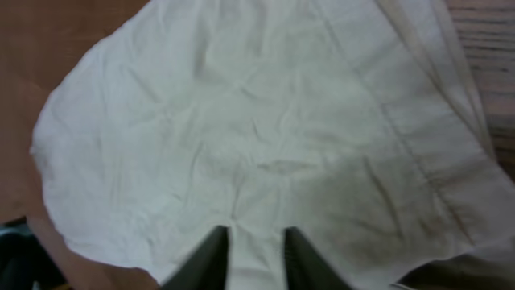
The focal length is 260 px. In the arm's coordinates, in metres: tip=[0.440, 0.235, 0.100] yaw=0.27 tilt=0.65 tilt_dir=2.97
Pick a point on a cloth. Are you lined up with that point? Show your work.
Cloth: pixel (253, 116)
Where the gripper would land if lowered vertically: (342, 173)
Gap right in the picture: about -0.078 m
Gap up in the picture: about 0.036 m
Picture right, in the arm's axes = (cos(yaw), sin(yaw)) = (cos(0.27), sin(0.27)) = (0.964, 0.267)
Picture up, in the arm's axes = (-sin(yaw), cos(yaw)) = (-0.267, 0.964)
Move = gap right * picture right + gap up * picture up = -0.078 * (0.964, 0.267) + 0.036 * (-0.267, 0.964) = (-0.085, 0.014) m
Goal = tip + move = (0.440, 0.235) + (-0.085, 0.014) = (0.355, 0.249) m
Length of the move = sqrt((-0.085)^2 + 0.014^2) = 0.086 m
Lined up (within 0.02 m)? 0.086 >= 0.02, so no
